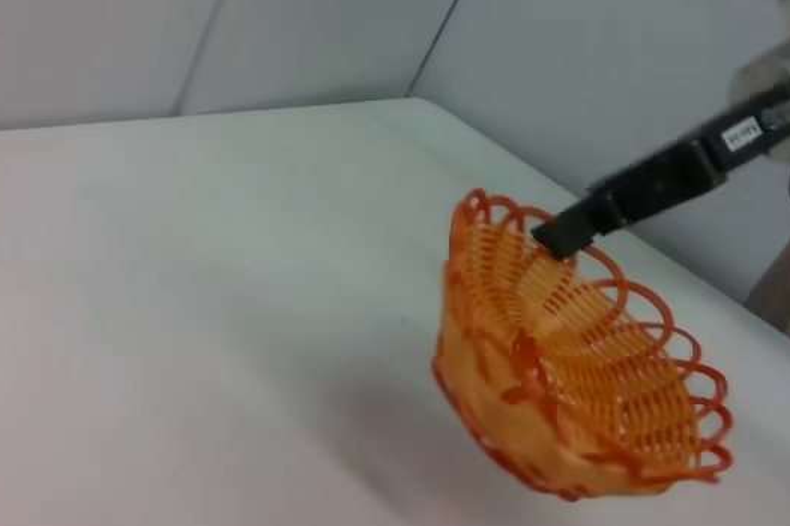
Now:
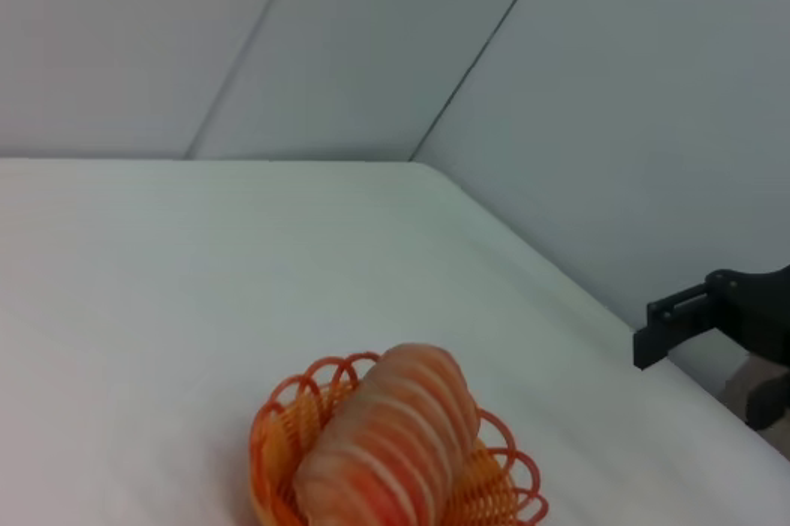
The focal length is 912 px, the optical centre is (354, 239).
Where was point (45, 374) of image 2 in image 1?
[50, 349]
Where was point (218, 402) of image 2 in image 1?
[233, 359]
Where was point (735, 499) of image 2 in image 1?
[769, 404]
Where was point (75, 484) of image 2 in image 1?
[93, 457]
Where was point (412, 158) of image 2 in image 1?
[408, 94]
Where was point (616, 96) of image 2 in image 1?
[611, 6]
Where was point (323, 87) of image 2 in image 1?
[308, 28]
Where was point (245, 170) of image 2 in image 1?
[237, 122]
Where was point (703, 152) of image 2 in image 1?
[707, 54]
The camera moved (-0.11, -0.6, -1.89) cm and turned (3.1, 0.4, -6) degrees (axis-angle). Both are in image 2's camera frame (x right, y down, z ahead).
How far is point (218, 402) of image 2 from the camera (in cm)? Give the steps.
In image 1: (233, 359)
Lens distortion: small
With the camera's turn undone = (233, 359) rotated by (-3.1, -0.4, 6) degrees = (211, 396)
Parallax in x = 211 − 218 = -7 px, too small to triangulate
Depth by eye ≈ 45.3 cm
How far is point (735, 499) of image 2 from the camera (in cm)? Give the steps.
In image 1: (769, 404)
Lens distortion: small
With the camera's turn undone = (769, 404) rotated by (-3.1, -0.4, 6) degrees = (744, 498)
Parallax in x = 744 − 735 = 9 px, too small to triangulate
Depth by eye ≈ 69.3 cm
